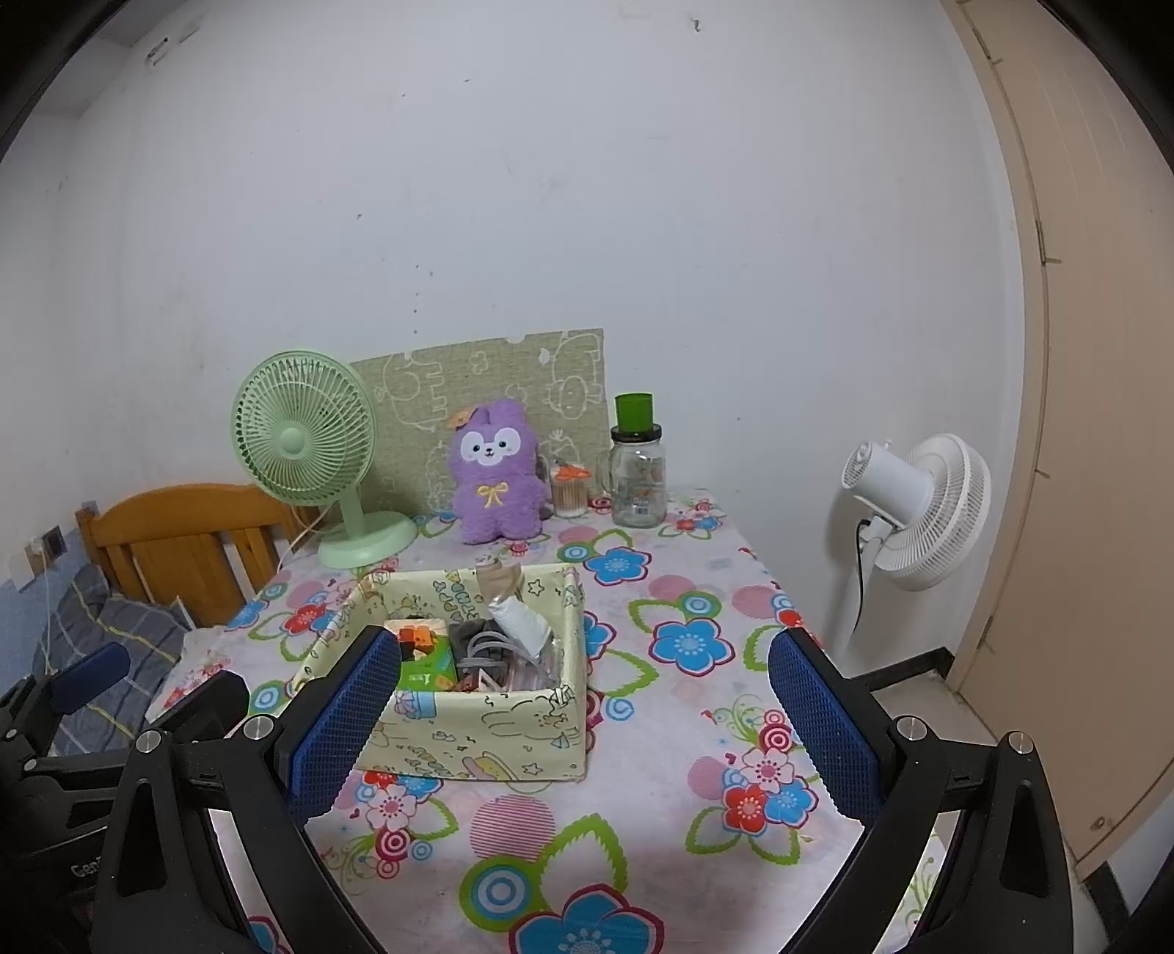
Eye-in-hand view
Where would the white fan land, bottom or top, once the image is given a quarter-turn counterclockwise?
Top.
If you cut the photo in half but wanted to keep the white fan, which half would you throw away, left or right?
Left.
